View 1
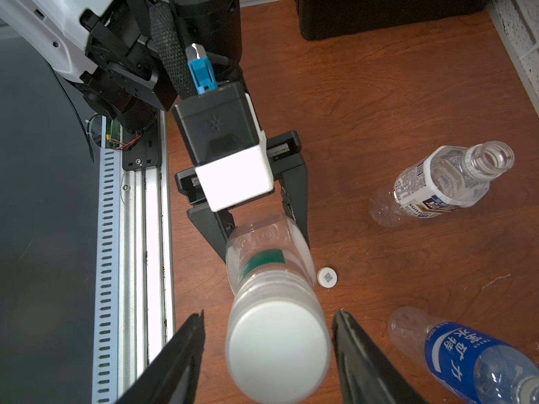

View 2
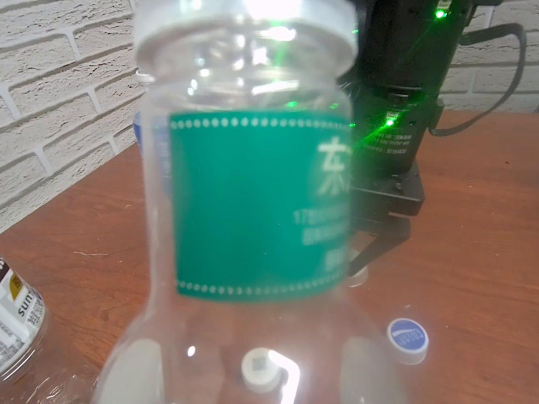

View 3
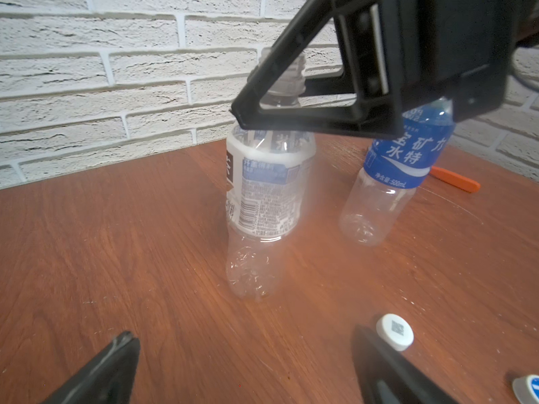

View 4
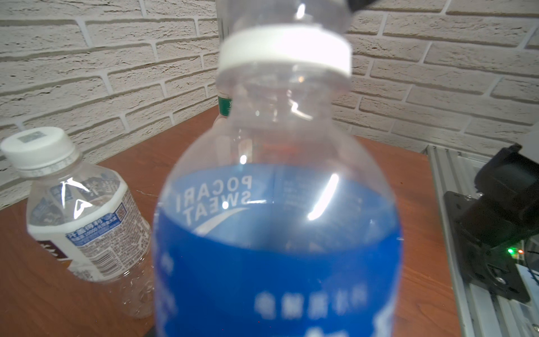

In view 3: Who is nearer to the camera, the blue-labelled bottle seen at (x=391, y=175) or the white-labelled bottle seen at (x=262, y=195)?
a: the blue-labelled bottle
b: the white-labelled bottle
b
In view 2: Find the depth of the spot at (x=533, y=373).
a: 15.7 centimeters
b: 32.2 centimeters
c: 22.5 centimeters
c
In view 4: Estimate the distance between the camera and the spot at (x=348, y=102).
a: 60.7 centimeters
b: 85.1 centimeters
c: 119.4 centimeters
a
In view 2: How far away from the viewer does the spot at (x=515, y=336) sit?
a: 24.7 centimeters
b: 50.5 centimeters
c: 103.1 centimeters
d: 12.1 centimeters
a
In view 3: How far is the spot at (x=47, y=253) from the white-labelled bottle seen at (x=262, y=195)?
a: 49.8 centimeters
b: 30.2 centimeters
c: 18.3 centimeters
b
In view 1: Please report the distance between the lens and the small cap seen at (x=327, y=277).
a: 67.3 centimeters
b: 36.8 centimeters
b
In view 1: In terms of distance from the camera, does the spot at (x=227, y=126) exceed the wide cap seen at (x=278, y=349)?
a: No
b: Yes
b
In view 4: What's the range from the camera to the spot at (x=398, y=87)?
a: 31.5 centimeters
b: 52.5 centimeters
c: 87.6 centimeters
b
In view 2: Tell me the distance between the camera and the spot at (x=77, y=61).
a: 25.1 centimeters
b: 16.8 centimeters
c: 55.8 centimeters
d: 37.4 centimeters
c
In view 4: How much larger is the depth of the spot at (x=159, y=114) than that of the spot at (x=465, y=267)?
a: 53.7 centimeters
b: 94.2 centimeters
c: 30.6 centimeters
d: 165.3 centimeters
c
